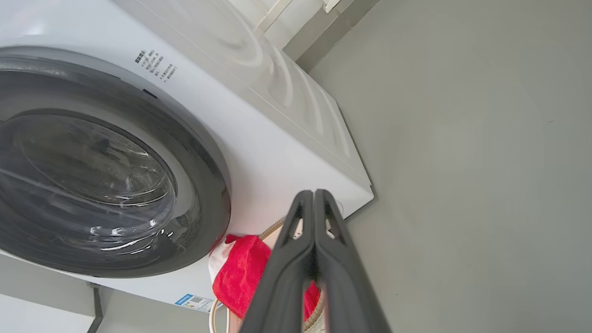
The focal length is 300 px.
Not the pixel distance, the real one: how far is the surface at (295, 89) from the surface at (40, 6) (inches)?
Best guess: 18 inches.
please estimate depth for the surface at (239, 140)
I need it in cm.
About 49 centimetres from the camera.
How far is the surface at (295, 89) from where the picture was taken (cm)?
I'd estimate 67 centimetres.
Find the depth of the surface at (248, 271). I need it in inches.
It's about 24 inches away.
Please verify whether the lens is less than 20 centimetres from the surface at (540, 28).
no
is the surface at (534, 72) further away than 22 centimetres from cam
yes
